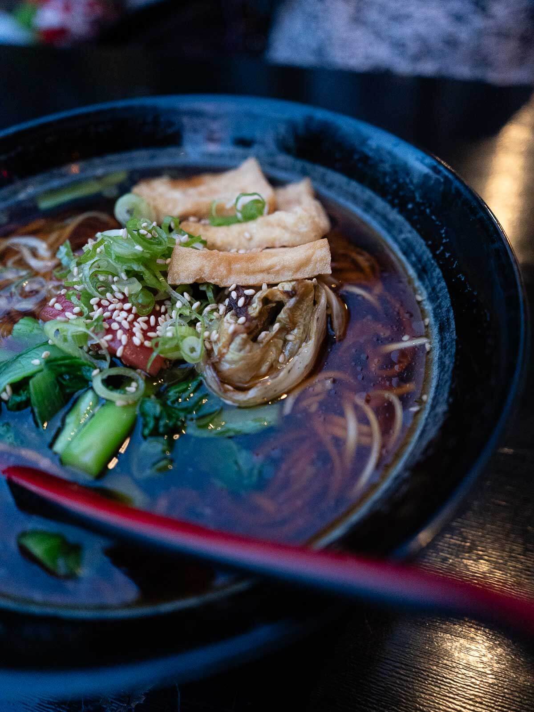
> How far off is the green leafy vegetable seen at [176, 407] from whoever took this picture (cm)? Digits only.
22.0
